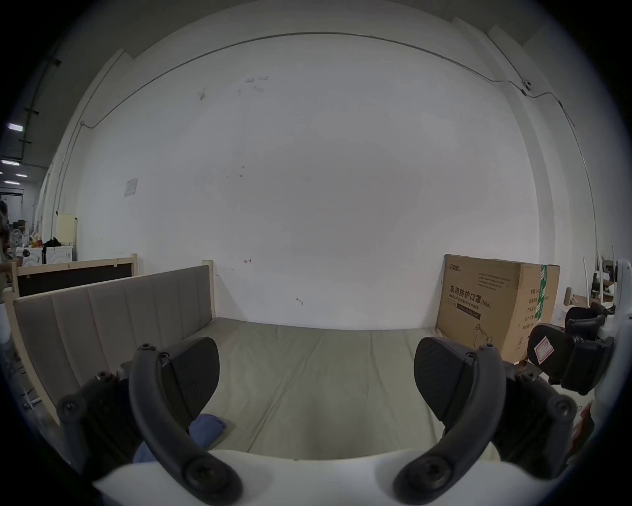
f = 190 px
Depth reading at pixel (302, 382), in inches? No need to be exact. 23 inches.
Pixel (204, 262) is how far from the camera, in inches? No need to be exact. 43 inches.
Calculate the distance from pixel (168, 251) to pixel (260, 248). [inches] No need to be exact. 30 inches.
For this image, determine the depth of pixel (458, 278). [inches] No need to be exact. 35 inches.
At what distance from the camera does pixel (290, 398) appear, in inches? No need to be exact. 19 inches.
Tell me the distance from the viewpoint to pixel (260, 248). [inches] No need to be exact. 43 inches.
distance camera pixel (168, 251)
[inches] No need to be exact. 44 inches.
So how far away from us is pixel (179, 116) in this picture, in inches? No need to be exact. 42 inches.
